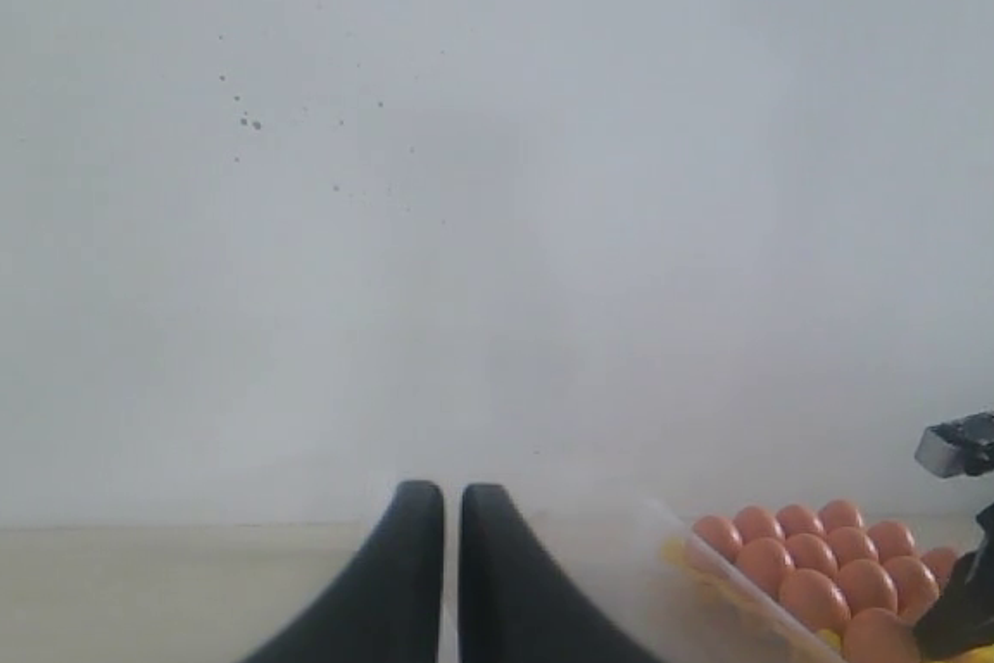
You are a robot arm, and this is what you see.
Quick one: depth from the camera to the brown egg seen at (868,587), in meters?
0.519
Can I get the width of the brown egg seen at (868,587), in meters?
0.030
